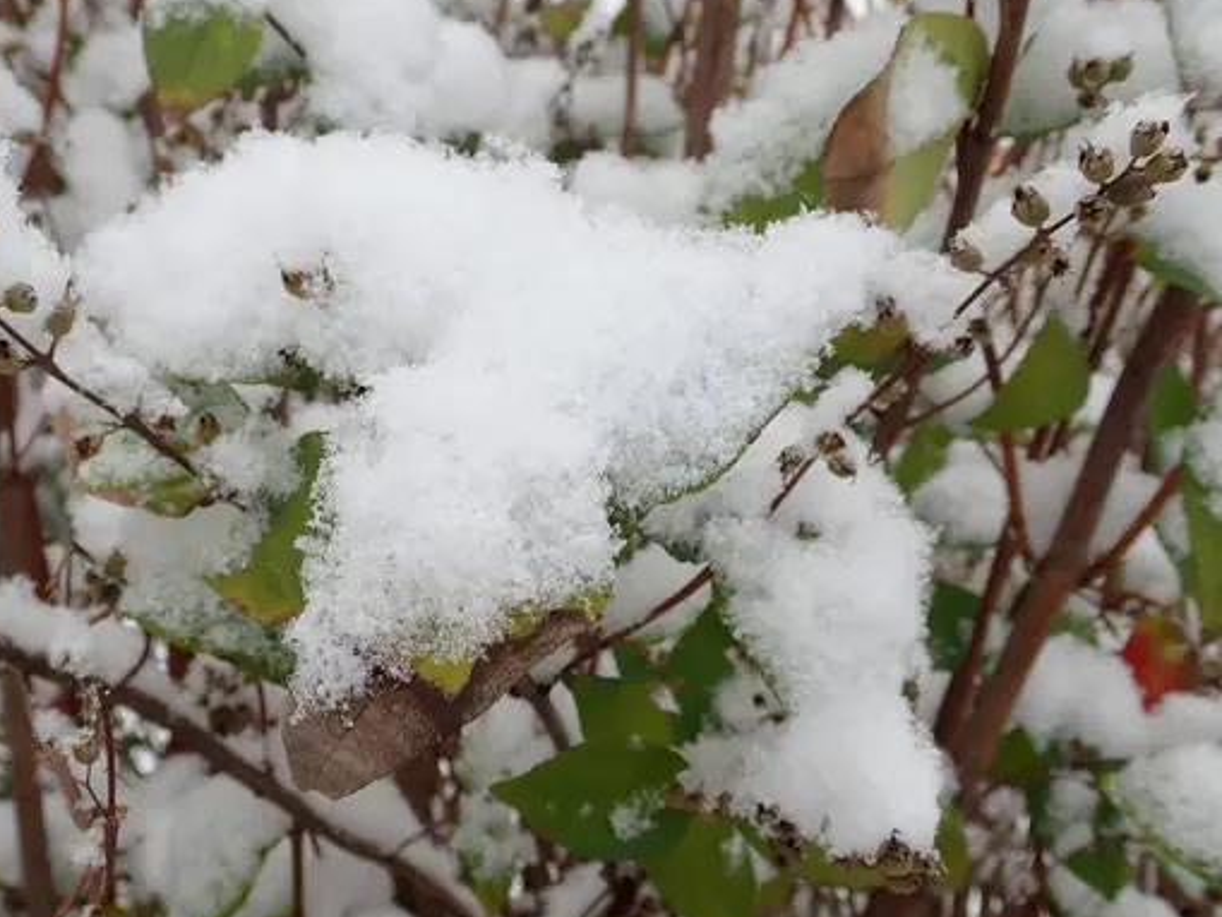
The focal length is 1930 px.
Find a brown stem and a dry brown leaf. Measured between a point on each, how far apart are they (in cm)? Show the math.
Brown stem: pixel (1071, 531), depth ~ 38.3 cm
Dry brown leaf: pixel (411, 716), depth ~ 25.5 cm
Difference across the image ~ 12.7 cm
Depth difference = 38.3 - 25.5 = 12.8 cm
Distance = sqrt(difference across the image**2 + depth difference**2) = sqrt(12.7**2 + 12.8**2) = 18.0 cm
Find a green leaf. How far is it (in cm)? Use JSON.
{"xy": [870, 126], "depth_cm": 31.8}
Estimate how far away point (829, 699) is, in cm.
30.9
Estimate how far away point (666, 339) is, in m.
0.272
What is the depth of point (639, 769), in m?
0.341
